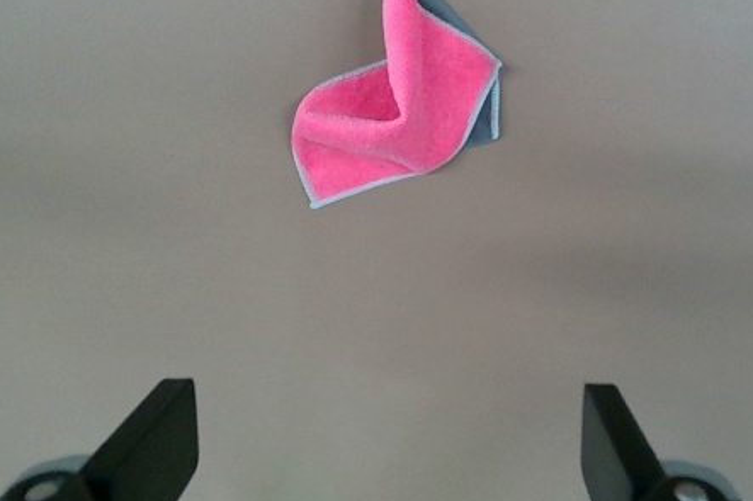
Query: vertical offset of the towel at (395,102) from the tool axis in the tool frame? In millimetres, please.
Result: Up 60 millimetres
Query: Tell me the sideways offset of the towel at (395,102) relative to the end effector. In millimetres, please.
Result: Left 23 millimetres
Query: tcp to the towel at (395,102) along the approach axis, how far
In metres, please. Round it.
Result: 0.40 metres
